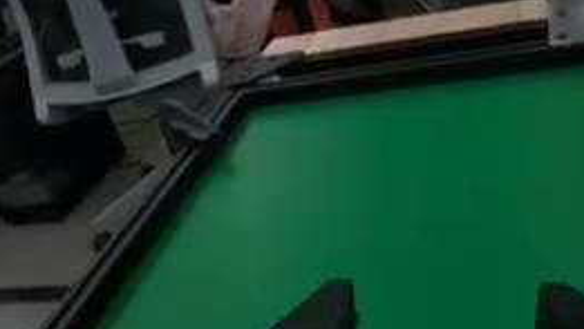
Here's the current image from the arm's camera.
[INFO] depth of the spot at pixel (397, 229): 0.46 metres
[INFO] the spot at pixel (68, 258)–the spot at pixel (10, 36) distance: 0.91 metres
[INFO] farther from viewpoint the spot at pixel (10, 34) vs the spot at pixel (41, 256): The spot at pixel (10, 34)
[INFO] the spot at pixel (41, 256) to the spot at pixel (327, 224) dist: 2.10 metres
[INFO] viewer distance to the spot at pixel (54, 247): 2.42 metres
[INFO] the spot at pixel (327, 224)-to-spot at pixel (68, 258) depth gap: 1.85 metres
